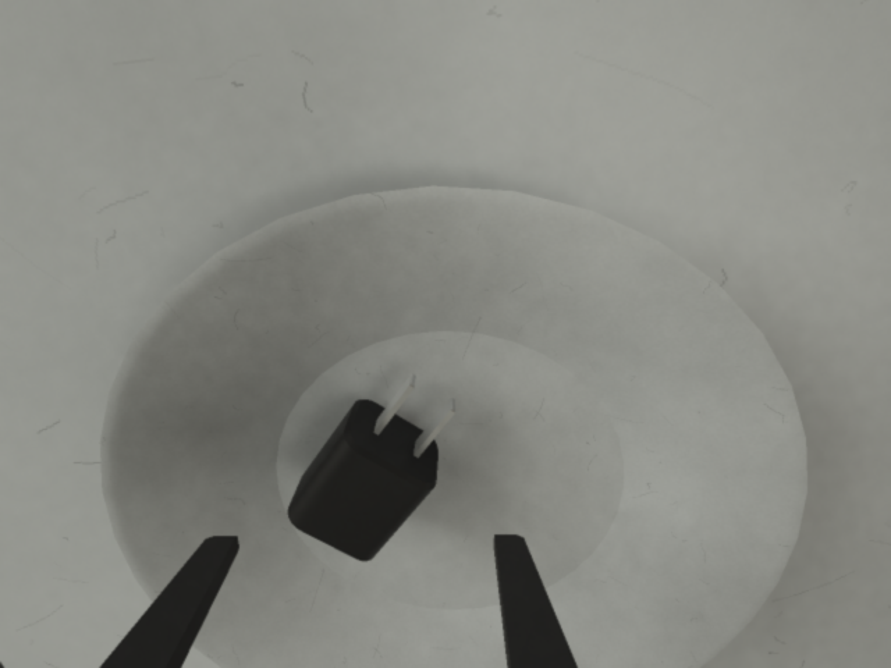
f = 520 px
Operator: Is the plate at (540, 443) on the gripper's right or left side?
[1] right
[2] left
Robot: [1]
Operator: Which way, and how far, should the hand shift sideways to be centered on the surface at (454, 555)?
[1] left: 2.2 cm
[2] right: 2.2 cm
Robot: [2]
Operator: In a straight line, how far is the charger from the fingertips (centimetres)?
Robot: 1.6 cm
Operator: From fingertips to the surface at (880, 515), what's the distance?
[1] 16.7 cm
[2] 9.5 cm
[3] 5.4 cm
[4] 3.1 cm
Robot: [1]
